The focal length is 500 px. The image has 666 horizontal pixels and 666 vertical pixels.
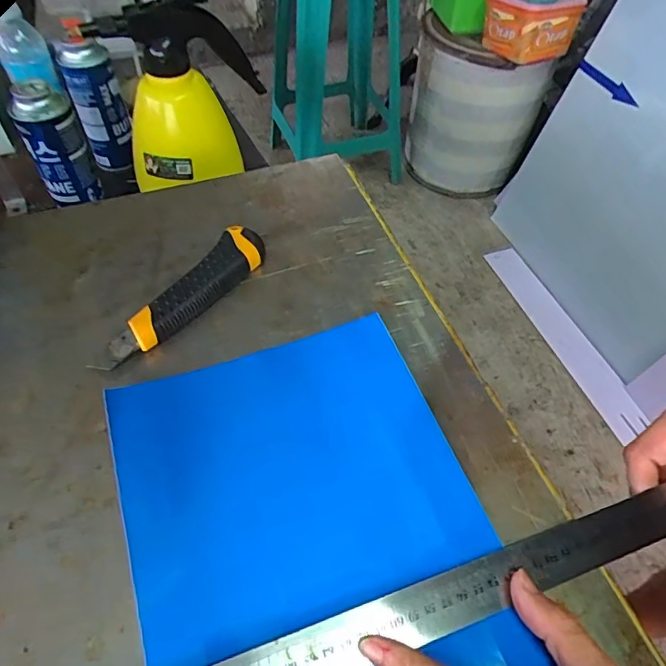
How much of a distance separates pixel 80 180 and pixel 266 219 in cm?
33.7

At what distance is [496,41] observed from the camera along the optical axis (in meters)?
1.27

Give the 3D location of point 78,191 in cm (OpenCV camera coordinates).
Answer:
(-33.2, -18.5, 64.6)

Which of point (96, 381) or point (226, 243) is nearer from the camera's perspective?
point (96, 381)

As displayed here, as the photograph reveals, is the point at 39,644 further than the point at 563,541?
No

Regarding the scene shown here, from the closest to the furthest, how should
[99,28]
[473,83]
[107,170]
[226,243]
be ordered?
1. [226,243]
2. [99,28]
3. [107,170]
4. [473,83]

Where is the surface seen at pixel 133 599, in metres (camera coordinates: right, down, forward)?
(-0.109, 0.146, 0.272)

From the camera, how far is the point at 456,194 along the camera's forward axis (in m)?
1.69

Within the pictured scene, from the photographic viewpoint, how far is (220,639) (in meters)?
0.26

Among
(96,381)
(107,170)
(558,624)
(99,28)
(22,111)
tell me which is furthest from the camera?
(107,170)

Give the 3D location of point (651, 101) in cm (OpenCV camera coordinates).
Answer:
(92.3, -66.9, 143.5)

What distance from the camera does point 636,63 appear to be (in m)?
1.33

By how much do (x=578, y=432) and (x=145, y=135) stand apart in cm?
110.2

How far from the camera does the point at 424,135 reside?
161.3 cm

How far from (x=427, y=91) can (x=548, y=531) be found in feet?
5.03

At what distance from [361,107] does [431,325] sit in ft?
5.71

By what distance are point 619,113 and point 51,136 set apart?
1.49m

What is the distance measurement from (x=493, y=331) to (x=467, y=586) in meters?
1.13

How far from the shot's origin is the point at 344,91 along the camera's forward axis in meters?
1.81

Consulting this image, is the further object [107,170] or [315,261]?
[107,170]

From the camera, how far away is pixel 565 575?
0.29 meters

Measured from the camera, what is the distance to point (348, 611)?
270mm

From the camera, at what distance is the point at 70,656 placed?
25.8cm
